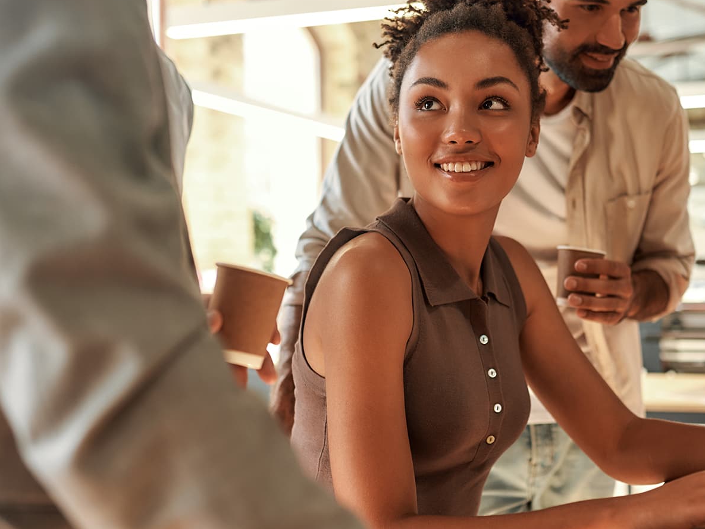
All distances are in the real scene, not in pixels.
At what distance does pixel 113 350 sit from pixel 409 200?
3.61 feet

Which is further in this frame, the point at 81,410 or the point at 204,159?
the point at 204,159

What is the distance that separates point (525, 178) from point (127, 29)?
5.91 ft

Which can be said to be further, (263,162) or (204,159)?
(263,162)

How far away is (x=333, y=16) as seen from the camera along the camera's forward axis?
2.63 m

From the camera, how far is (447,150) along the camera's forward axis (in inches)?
59.6

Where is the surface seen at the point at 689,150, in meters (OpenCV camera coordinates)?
(0.88, -0.30, 2.47)

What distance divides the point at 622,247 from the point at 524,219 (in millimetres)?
266

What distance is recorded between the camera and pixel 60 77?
1.74 feet

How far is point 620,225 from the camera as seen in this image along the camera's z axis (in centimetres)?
231

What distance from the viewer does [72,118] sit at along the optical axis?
1.74ft

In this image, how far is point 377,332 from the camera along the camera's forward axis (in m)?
1.30

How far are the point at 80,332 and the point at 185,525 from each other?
116 mm

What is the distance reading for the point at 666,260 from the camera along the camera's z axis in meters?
2.36

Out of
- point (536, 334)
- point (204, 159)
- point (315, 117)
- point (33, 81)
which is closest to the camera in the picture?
point (33, 81)

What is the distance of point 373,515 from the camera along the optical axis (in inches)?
47.1

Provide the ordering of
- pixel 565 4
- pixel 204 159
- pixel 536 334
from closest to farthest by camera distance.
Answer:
pixel 536 334 → pixel 565 4 → pixel 204 159

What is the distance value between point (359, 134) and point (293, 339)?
0.55 m

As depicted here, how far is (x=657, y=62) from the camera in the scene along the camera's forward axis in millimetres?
19406

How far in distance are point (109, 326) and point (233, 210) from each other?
8424 millimetres

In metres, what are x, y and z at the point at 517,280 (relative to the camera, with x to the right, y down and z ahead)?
(0.29, 0.03, 1.70)

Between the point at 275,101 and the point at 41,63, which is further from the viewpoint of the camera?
the point at 275,101

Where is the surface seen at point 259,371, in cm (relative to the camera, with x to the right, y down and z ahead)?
(-14, 17, 155)
